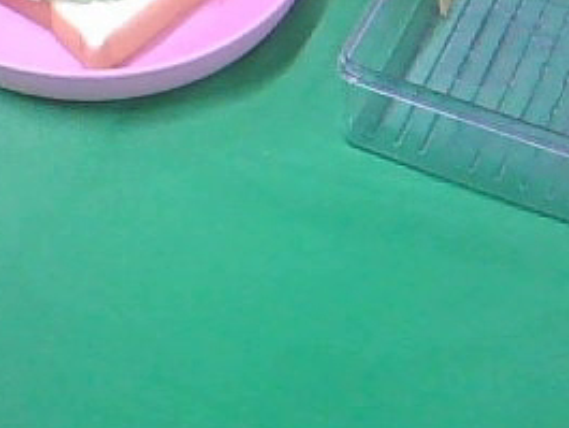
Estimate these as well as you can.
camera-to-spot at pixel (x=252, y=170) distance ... 44.5 centimeters
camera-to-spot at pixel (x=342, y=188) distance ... 44.2 centimeters
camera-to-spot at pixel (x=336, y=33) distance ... 49.6 centimeters
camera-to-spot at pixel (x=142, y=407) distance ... 37.7 centimeters
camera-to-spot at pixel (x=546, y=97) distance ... 47.9 centimeters
